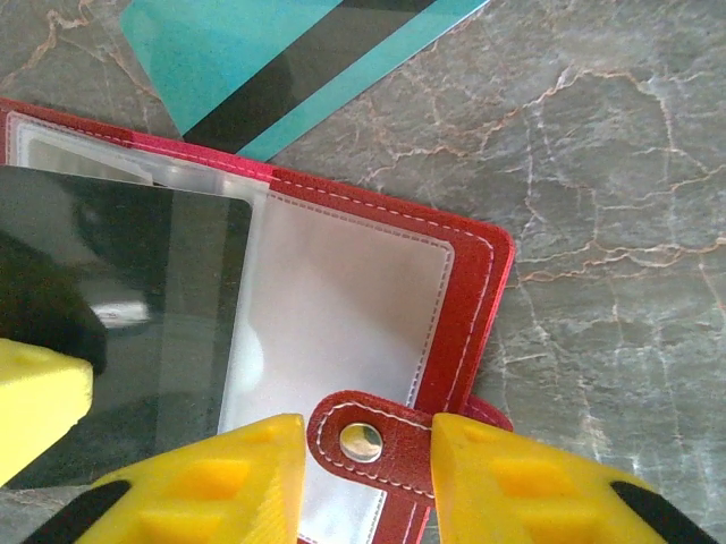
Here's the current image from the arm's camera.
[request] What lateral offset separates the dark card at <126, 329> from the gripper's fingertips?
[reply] left by 6.1 centimeters
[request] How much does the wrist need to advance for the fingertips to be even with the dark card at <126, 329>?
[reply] 2.4 centimeters
